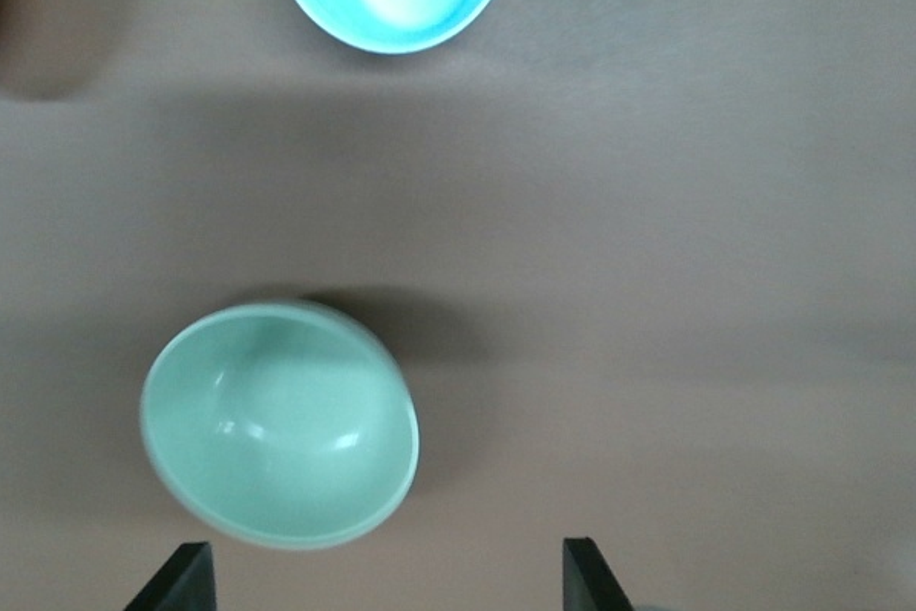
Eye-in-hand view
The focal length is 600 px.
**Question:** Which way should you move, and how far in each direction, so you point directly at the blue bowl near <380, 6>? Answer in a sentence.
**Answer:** Move the gripper 0.9 cm to the left and 18.7 cm up.

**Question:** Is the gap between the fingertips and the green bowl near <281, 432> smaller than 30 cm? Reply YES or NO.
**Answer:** YES

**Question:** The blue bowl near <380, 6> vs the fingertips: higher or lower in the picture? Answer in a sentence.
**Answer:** In the picture, the blue bowl near <380, 6> appears higher than the fingertips.

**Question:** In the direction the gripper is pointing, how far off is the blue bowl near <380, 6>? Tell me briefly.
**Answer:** Close to 11.1 cm.

